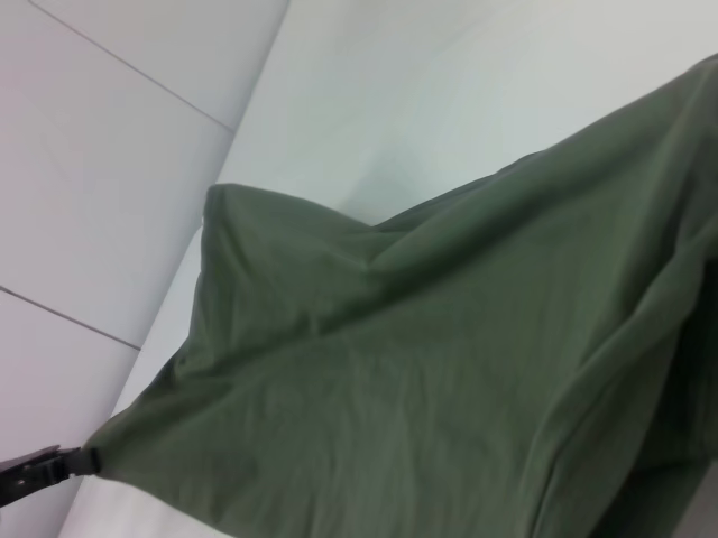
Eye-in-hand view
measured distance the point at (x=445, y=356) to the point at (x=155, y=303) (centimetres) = 75
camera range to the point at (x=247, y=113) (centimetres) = 112
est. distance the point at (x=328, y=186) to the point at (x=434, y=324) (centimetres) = 31
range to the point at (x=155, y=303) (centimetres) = 101
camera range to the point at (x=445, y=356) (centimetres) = 35
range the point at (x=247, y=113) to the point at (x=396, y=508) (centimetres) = 90
